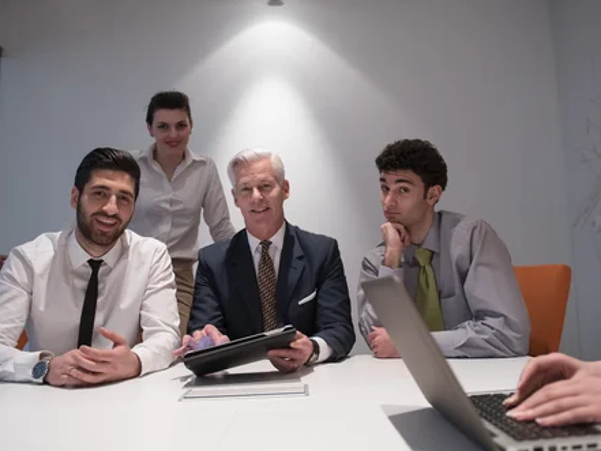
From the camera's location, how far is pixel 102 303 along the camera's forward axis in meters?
1.87

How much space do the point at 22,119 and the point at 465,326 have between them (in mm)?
3731

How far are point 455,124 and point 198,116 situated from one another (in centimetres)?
199

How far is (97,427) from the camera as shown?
962 millimetres

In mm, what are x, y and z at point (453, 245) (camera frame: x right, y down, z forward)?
(587, 79, 2010)

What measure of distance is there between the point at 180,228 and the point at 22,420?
207 cm

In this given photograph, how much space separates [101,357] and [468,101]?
3465 mm

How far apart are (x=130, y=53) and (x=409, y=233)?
2.96m

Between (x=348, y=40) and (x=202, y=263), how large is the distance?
2696 mm

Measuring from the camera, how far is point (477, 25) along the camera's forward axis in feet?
13.4

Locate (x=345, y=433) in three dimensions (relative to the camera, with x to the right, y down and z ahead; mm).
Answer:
(72, 334, 844)

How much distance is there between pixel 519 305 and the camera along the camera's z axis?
1813 millimetres

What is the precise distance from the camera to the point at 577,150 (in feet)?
12.2

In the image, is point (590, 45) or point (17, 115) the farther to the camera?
point (17, 115)

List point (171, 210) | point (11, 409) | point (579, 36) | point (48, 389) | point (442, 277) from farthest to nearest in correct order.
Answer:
point (579, 36) > point (171, 210) > point (442, 277) > point (48, 389) > point (11, 409)

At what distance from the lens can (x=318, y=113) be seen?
4.08 metres

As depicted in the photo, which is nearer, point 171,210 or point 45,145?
point 171,210

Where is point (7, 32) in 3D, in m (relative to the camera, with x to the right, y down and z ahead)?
(-2.27, -1.50, 4.19)

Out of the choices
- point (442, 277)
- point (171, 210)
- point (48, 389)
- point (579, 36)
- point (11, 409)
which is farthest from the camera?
point (579, 36)

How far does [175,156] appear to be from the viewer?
306 cm

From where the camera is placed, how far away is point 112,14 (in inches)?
166

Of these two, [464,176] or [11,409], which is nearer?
[11,409]

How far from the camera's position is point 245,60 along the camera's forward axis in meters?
4.14
